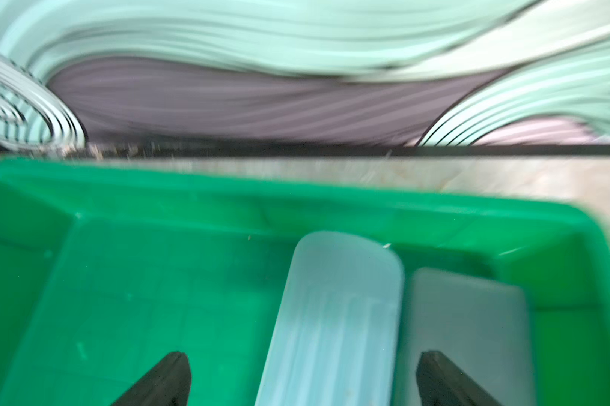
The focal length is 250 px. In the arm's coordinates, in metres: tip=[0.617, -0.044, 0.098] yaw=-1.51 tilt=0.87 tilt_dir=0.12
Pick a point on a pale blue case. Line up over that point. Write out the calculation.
Pale blue case: at (330, 334)
Going straight down, the gripper lands at: (313, 348)
Error right in the image ≈ 0.012 m
Error up in the image ≈ 0.008 m
Image right, in the arm's axes = (cos(yaw), sin(yaw)) = (cos(-1.51), sin(-1.51)) = (0.061, -0.998)
Image up, in the arm's axes = (-sin(yaw), cos(yaw)) = (0.998, 0.061)
Move = error right · image right + error up · image up = 0.012 · (0.061, -0.998) + 0.008 · (0.998, 0.061) = (0.009, -0.011) m
Goal = tip + move = (0.617, -0.044) + (0.009, -0.011) = (0.626, -0.055) m
Distance to move = √(0.009² + (-0.011)²) = 0.014 m
Lined up before moving (within 0.02 m)? 0.014 < 0.02, so yes
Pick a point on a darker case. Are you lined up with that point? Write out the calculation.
Darker case: at (470, 323)
Going straight down, the gripper lands at: (313, 348)
Error right in the image ≈ 0.099 m
Error up in the image ≈ 0.014 m
Image right, in the arm's axes = (cos(yaw), sin(yaw)) = (cos(-1.51), sin(-1.51)) = (0.061, -0.998)
Image up, in the arm's axes = (-sin(yaw), cos(yaw)) = (0.998, 0.061)
Move = error right · image right + error up · image up = 0.099 · (0.061, -0.998) + 0.014 · (0.998, 0.061) = (0.020, -0.098) m
Goal = tip + move = (0.617, -0.044) + (0.020, -0.098) = (0.637, -0.142) m
Distance to move = √(0.020² + (-0.098)²) = 0.100 m
Lined up (within 0.02 m)? 0.100 ≥ 0.02, so no
